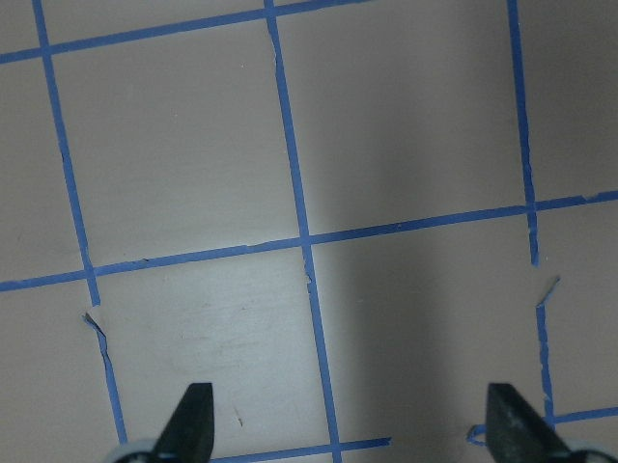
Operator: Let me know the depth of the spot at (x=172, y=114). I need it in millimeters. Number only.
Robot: 469
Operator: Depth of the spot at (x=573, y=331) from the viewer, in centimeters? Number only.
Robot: 48.5
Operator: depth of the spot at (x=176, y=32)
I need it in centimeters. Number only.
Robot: 46.0
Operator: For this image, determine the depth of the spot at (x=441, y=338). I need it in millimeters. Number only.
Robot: 490
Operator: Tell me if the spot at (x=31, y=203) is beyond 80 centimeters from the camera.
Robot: No
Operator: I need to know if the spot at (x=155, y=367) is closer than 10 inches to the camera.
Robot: No
